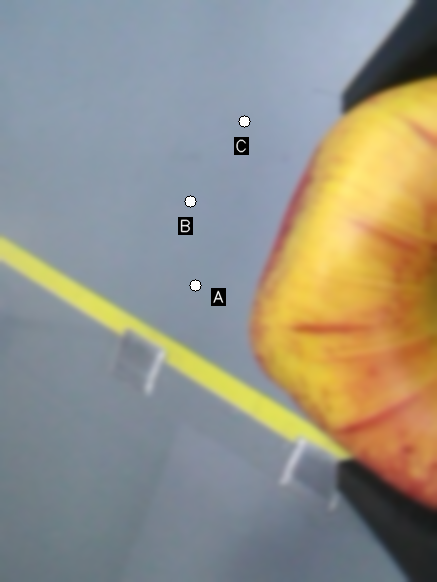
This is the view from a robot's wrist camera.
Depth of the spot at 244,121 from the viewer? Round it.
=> 115cm
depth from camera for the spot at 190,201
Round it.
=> 123cm
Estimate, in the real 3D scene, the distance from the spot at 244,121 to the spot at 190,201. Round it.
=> 19cm
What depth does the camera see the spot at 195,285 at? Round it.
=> 125cm
